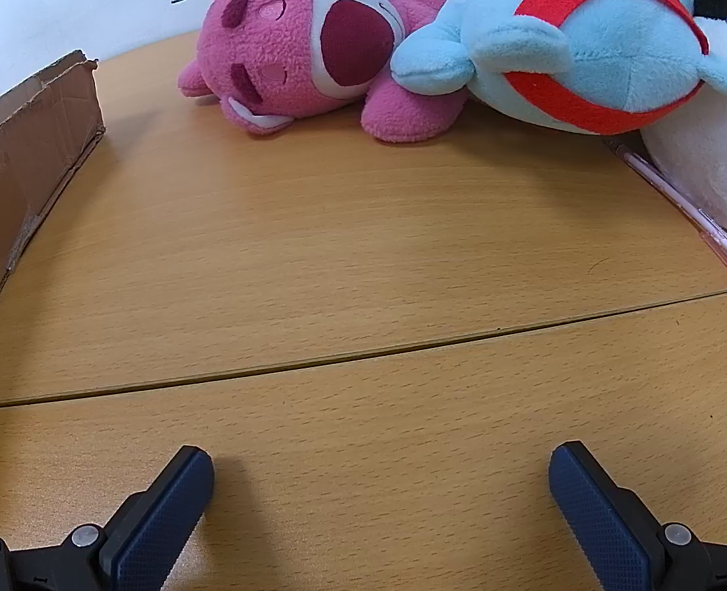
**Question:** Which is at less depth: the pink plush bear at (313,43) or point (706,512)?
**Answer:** Point (706,512) sits closer.

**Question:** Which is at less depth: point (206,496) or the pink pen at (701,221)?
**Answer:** Point (206,496) sits closer.

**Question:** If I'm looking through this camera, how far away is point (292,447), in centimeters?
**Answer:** I'd estimate 11.4 cm.

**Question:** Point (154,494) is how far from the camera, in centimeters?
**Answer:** About 7.8 cm from the camera.

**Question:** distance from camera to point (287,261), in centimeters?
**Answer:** It's 16.4 cm away.

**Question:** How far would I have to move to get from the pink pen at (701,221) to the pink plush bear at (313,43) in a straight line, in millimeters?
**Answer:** Estimated: 238 mm.

